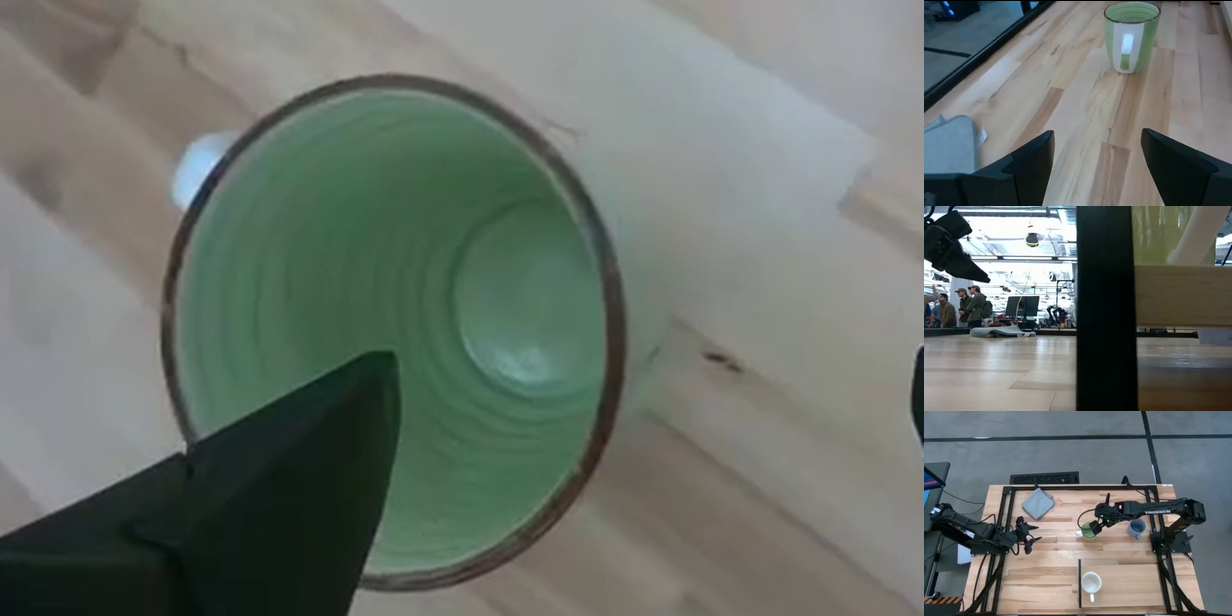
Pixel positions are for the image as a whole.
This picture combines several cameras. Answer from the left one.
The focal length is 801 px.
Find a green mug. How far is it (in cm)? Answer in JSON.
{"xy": [395, 324], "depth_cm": 20.8}
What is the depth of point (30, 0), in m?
0.29
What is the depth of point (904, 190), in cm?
21.2
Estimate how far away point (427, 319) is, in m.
0.22
